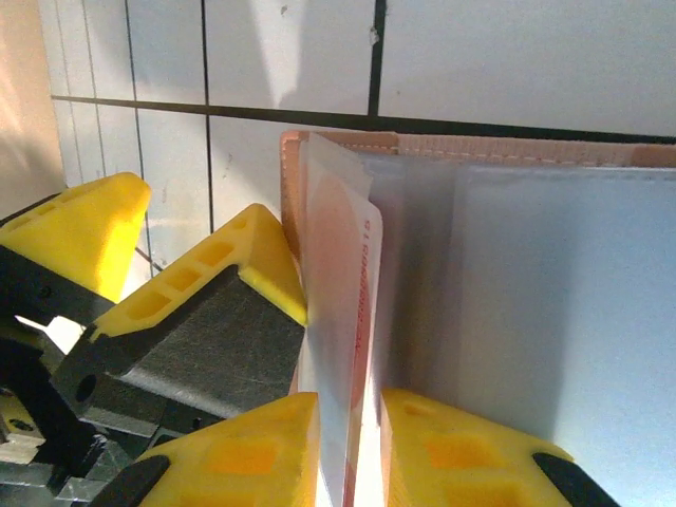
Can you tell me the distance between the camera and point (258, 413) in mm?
78

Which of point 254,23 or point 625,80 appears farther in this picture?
point 254,23

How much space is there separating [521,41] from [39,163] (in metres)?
0.64

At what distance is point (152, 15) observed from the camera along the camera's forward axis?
0.675 feet

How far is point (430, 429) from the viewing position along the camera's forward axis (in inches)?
2.83

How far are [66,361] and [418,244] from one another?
0.09m

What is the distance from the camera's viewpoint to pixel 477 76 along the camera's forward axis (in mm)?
84

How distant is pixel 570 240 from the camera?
0.224 feet

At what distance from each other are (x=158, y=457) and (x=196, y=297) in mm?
46

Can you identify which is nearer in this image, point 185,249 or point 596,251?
point 596,251

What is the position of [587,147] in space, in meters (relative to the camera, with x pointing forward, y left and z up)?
(0.069, -0.042, 0.019)

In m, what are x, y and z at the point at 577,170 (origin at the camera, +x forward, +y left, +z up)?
(0.067, -0.039, 0.014)

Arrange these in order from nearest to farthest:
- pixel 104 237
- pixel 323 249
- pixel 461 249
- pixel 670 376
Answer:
pixel 670 376
pixel 461 249
pixel 323 249
pixel 104 237

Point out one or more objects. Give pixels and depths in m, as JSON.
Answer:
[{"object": "red-and-white plastic card", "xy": [341, 317], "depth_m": 0.105}]

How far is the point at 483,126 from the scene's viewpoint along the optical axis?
85 millimetres

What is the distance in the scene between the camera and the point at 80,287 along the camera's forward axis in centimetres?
19.1

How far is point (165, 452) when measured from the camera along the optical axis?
0.07 metres

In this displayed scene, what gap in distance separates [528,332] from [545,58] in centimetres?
4.9
